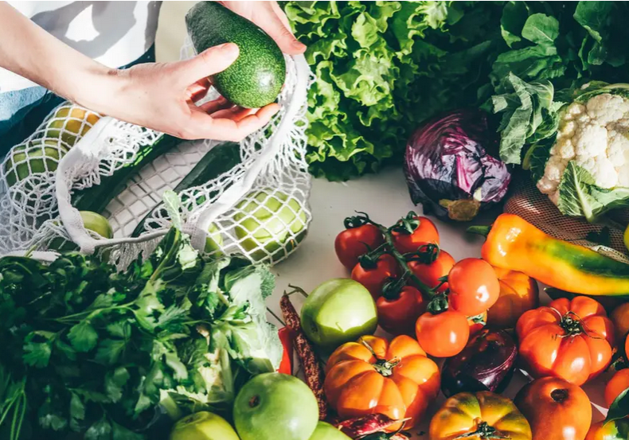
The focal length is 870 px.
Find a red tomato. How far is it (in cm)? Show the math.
Location: (566, 340)
Endpoints: (519, 342), (613, 336)
Apparent size = √((613 − 519)² + (342 − 336)²) = 94 px
Real size ≈ 9.0 cm
Depth = focal length × real size / apparent size = 870 × 9.0 / 94 = 83.3 cm
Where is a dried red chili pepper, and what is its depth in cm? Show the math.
Location: (305, 355)
Endpoints: (284, 294), (326, 415)
Apparent size = √((326 − 284)² + (415 − 294)²) = 128 px
Real size ≈ 12.4 cm
Depth = focal length × real size / apparent size = 870 × 12.4 / 128 = 84.3 cm
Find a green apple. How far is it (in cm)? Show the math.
Location: (338, 313)
Endpoints: (303, 329), (373, 298)
Apparent size = √((373 − 303)² + (329 − 298)²) = 77 px
Real size ≈ 7.4 cm
Depth = focal length × real size / apparent size = 870 × 7.4 / 77 = 83.6 cm
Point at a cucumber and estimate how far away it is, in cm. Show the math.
Location: (201, 173)
Endpoints: (131, 234), (238, 144)
Apparent size = √((238 − 131)² + (234 − 144)²) = 140 px
Real size ≈ 15.8 cm
Depth = focal length × real size / apparent size = 870 × 15.8 / 140 = 98.2 cm
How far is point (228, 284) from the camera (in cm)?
74.9
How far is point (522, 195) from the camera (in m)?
0.99
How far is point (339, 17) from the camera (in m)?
0.95
